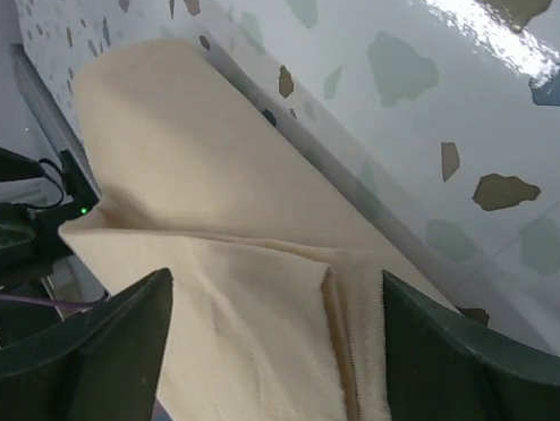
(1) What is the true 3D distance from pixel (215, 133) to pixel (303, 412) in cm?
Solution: 11.0cm
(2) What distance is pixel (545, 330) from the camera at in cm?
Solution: 13.9cm
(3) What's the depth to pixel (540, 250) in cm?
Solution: 13.3cm
